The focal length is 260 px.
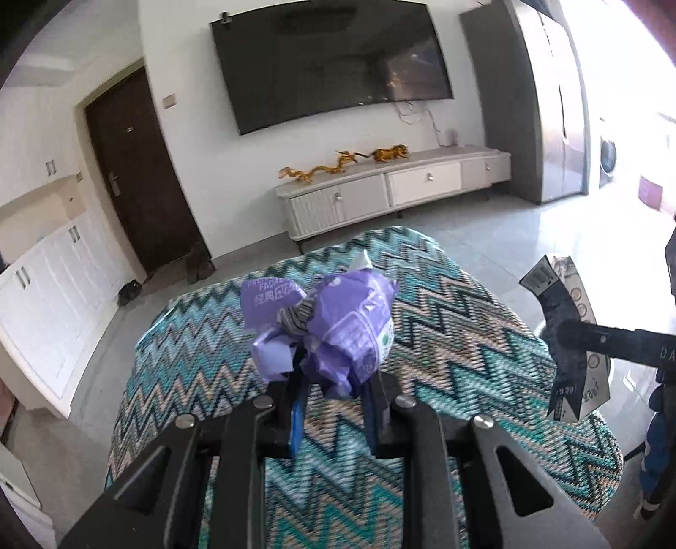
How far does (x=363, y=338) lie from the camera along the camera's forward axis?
82 millimetres

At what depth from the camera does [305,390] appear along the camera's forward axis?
87 millimetres

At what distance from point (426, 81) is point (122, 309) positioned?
10.275 ft

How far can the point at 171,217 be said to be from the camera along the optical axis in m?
2.03

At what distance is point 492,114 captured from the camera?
153.2cm

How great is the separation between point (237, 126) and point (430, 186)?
4.264ft

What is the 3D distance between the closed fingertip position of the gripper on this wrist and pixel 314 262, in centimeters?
38.6

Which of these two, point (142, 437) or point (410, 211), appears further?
point (410, 211)

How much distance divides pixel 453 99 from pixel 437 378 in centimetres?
219.7

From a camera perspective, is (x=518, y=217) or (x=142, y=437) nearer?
(x=142, y=437)

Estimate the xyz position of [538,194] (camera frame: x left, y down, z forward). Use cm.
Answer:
(-158.3, -70.3, 146.4)

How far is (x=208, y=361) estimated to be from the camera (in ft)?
1.13

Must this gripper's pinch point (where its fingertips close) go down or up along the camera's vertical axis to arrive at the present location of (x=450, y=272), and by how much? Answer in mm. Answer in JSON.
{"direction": "up", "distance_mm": 53}

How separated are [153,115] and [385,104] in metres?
1.95

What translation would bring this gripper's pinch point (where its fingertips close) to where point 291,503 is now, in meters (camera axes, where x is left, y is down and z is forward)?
(0.039, 0.163, 0.039)

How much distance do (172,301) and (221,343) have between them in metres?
0.24

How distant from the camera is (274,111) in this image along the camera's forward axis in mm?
1299

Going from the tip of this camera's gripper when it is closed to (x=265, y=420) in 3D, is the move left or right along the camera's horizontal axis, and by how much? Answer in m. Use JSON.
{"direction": "left", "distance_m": 0.021}

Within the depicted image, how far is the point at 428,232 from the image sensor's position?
4.871 feet

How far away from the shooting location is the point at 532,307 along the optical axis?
824mm

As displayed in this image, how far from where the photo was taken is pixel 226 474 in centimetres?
4.6

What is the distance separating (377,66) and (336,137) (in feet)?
2.02

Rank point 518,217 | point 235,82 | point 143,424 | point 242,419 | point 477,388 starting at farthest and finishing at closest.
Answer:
point 518,217
point 235,82
point 143,424
point 477,388
point 242,419

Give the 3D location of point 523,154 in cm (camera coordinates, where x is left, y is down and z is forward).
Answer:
(-147.6, -101.4, 143.7)

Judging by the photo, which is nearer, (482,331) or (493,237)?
(482,331)

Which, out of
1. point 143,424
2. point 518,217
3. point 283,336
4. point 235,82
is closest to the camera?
point 283,336

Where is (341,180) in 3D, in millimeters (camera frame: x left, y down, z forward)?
(-38, -601, 1411)
